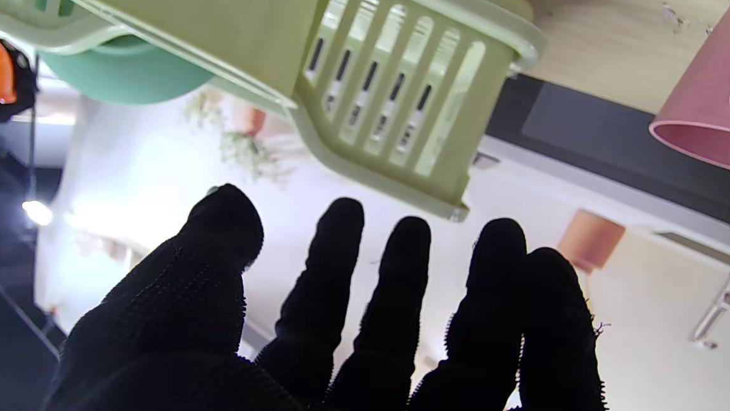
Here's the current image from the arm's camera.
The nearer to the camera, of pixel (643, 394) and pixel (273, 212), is pixel (643, 394).
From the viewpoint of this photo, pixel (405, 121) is 9.9 in away.
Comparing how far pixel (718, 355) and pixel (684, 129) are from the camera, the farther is pixel (718, 355).
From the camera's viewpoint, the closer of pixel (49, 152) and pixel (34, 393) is pixel (34, 393).
